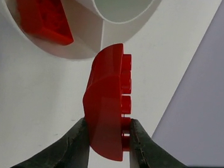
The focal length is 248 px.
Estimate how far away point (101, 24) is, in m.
0.195
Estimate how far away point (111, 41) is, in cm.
22.4
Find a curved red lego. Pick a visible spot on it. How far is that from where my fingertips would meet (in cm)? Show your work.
Where the fingertips would meet: at (108, 121), depth ≈ 14.9 cm
Curved red lego: at (107, 101), depth ≈ 12.3 cm
Forward = object depth − fingertip depth = 12.3 − 14.9 = -2.6 cm
Right of the fingertips ≈ 0.0 cm
Down from the fingertips ≈ -1.3 cm
Distance = √(forward² + right² + down²) = √((-2.6)² + 0.0² + (-1.3)²) = 2.9 cm
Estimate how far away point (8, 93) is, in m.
0.293
